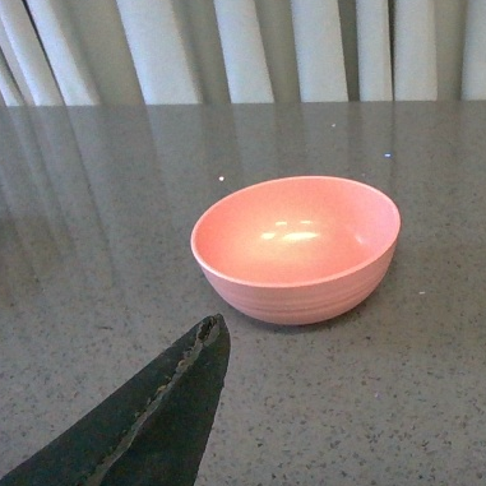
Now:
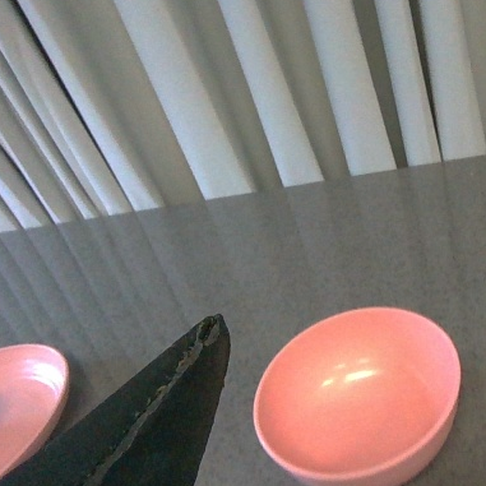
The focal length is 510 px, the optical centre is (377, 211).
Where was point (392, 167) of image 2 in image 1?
[344, 99]
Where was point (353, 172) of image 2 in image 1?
[305, 99]
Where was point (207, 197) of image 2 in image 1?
[148, 102]
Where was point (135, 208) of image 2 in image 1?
[67, 103]
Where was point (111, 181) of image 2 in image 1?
[45, 70]
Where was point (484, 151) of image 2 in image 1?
[434, 97]
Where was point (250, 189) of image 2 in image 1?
[196, 100]
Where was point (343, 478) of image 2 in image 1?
[277, 286]
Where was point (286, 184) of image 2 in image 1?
[235, 101]
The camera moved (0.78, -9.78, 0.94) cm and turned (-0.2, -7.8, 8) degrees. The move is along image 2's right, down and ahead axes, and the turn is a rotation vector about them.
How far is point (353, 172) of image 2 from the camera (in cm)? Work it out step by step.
Same point in image 1: (305, 99)
Lens distortion: small
With the camera's turn undone = (305, 99) rotated by (0.2, 7.8, -8) degrees = (360, 105)
Disparity in y = 105 - 172 = -67 px
Pixels from centre = 105 - 211 = -106 px
Depth = (focal length · move down - pixels from centre · move ahead) / disparity = (510 · (-9.78) - (-106) · 0.94) / (-67) = (-4987.8 - (-99.64)) / (-67) = -4888.16 / (-67) = 73.0 cm
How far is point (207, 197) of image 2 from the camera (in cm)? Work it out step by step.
Same point in image 1: (148, 102)
Lens distortion: small
With the camera's turn undone = (148, 102) rotated by (0.2, 7.8, -8) degrees = (215, 132)
Disparity in y = 132 - 197 = -65 px
Pixels from centre = 132 - 211 = -79 px
Depth = (focal length · move down - pixels from centre · move ahead) / disparity = (510 · (-9.78) - (-79) · 0.94) / (-65) = (-4987.8 - (-74.26)) / (-65) = -4913.54 / (-65) = 75.6 cm
